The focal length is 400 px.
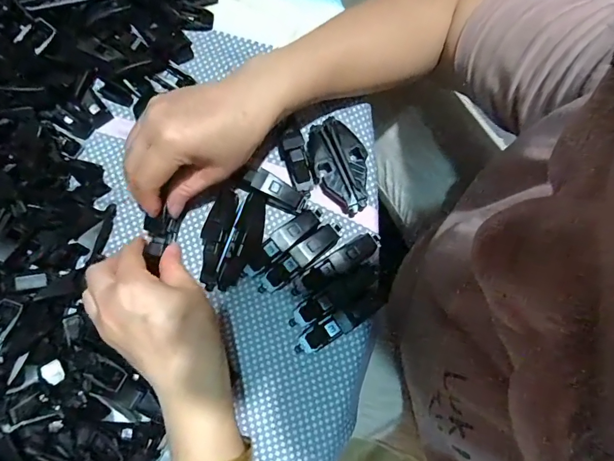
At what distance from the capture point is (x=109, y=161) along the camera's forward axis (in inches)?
13.59

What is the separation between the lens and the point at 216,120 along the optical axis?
27.0 cm

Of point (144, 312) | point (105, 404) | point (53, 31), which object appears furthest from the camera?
point (53, 31)

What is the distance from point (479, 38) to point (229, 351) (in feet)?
1.025

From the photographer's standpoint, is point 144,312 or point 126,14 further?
point 126,14

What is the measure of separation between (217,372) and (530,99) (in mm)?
290

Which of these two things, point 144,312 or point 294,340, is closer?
point 144,312

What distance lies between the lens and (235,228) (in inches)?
12.52

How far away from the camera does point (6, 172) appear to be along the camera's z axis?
0.307 m

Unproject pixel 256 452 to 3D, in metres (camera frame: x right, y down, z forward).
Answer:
(-0.039, 0.170, 0.307)

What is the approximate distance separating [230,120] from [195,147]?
0.102 ft

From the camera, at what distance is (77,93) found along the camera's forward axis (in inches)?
13.56

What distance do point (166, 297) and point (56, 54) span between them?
0.758 feet

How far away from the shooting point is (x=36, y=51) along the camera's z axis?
1.068ft

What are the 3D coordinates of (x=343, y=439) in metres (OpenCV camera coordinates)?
(0.028, 0.162, 0.310)

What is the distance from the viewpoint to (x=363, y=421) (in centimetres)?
45.0

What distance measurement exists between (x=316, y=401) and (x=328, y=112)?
0.241m

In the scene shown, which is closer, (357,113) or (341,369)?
(341,369)

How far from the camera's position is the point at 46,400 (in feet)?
0.945

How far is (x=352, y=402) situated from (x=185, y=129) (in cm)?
23.8

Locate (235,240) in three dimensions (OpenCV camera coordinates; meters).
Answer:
(-0.056, 0.008, 0.314)

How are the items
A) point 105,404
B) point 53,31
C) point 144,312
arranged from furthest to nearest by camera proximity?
point 53,31, point 105,404, point 144,312

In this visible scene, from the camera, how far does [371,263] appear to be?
1.083 feet
